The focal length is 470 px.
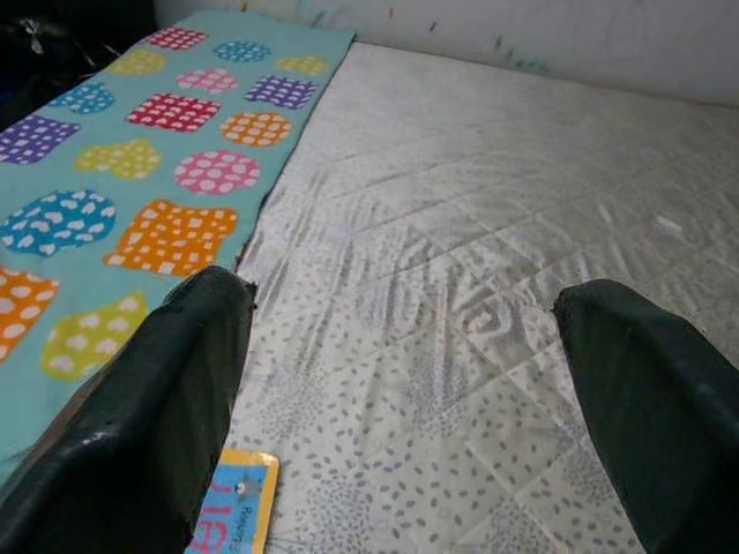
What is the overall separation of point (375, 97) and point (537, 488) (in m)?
0.820

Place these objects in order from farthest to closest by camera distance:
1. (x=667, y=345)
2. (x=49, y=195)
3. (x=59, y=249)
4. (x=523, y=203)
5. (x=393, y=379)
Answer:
(x=523, y=203) → (x=49, y=195) → (x=59, y=249) → (x=393, y=379) → (x=667, y=345)

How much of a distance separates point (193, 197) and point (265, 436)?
380 mm

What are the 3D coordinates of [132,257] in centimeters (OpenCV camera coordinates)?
(-28.3, -1.8, 56.7)

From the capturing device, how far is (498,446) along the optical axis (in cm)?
44.4

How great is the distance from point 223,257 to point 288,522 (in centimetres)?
32.0

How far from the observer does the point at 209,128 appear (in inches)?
31.97

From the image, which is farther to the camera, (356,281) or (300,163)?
(300,163)

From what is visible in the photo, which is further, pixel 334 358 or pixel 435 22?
pixel 435 22

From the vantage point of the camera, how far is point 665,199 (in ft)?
2.765

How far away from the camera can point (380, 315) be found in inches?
21.61

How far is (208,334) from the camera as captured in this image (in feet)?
0.242

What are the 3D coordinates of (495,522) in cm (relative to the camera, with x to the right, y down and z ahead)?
(10.5, 20.7, 39.3)

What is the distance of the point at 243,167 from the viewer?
0.738m

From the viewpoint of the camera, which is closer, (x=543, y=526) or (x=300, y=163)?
(x=543, y=526)

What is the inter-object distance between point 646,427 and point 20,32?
1.381m

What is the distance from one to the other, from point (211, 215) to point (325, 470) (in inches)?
15.03

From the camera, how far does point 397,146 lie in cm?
85.7

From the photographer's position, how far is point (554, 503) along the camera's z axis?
1.345 feet

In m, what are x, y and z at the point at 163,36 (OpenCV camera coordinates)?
(-0.466, -0.537, 1.073)

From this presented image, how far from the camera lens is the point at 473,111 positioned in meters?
1.014

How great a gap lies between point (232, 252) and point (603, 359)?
0.552m

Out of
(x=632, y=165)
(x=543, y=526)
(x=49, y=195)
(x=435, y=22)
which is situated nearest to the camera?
(x=543, y=526)
